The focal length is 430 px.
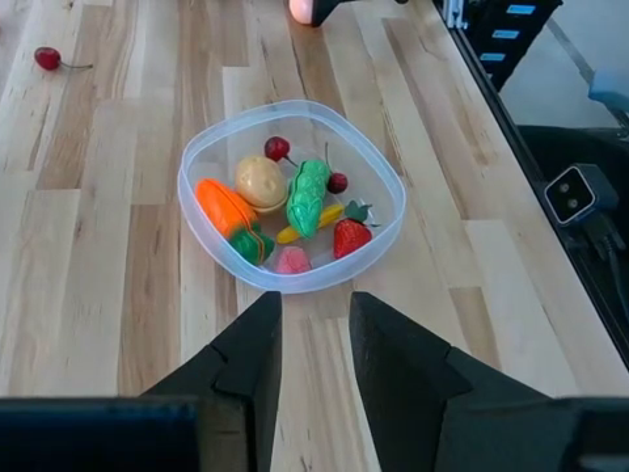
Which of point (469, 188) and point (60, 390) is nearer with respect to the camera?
point (60, 390)

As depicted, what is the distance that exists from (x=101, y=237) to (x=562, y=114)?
2.214 m

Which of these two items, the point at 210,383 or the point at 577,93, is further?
the point at 577,93

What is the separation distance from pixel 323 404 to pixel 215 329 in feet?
0.319

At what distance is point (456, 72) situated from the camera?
22.48 inches

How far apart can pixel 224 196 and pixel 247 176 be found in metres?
0.029

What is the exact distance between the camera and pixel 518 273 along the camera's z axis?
1.330 ft

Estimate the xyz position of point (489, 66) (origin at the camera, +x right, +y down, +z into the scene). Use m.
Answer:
(0.335, -0.327, 0.841)

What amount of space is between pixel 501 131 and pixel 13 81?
545mm

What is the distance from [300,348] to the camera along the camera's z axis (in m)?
0.327

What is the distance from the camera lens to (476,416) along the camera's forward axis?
0.053m

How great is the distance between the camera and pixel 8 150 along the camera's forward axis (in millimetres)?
374

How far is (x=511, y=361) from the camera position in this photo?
355mm

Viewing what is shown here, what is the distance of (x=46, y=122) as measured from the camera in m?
0.400

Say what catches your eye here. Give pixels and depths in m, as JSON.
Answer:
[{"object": "green cucumber", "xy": [308, 197], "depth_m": 0.348}, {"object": "orange carrot", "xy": [219, 203], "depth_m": 0.333}, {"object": "strawberry", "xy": [350, 236], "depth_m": 0.354}]

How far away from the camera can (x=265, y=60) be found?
20.22 inches

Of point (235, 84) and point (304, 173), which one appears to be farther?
point (235, 84)

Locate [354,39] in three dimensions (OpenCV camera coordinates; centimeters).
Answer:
(5.2, -26.2, 57.3)
